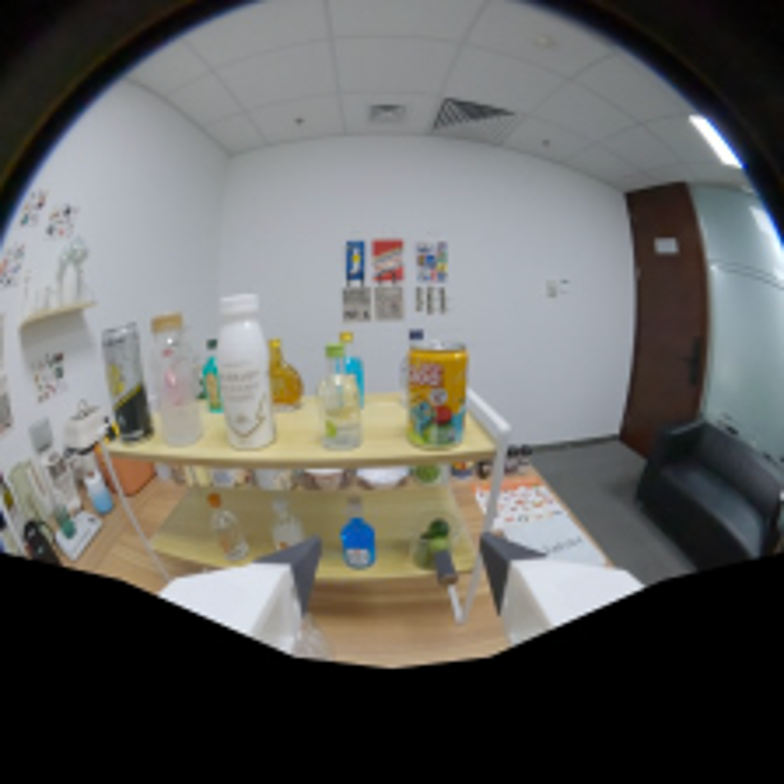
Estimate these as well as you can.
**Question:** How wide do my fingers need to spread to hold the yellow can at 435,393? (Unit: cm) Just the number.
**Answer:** 4.9

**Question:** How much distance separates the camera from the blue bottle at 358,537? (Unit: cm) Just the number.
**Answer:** 31.9

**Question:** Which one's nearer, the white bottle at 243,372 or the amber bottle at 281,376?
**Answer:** white bottle

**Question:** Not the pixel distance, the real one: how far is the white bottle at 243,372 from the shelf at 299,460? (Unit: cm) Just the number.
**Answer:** 9.5

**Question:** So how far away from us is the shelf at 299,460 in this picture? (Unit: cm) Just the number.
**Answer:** 26.4

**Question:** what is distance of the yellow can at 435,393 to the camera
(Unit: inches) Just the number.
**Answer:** 10.2

